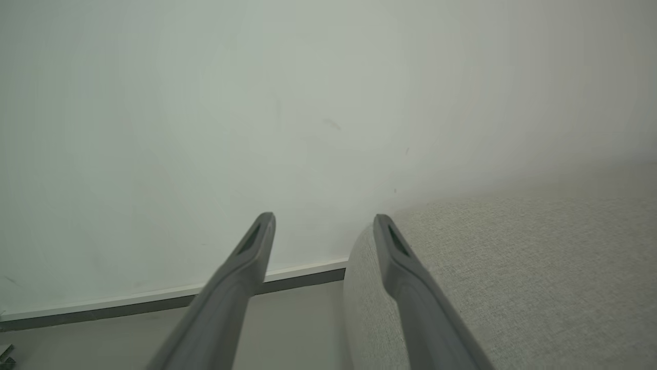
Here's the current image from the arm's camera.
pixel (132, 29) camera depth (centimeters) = 41.3
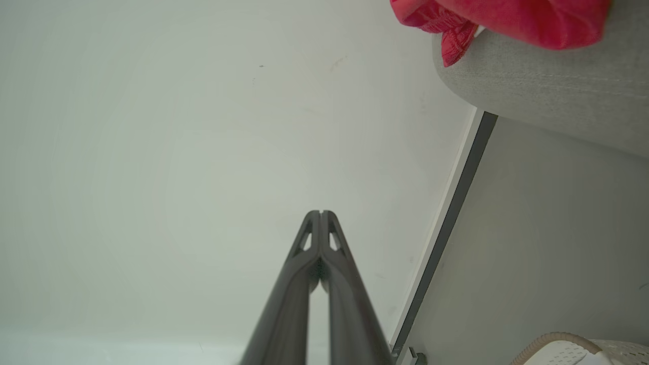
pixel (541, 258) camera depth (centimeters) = 49.0
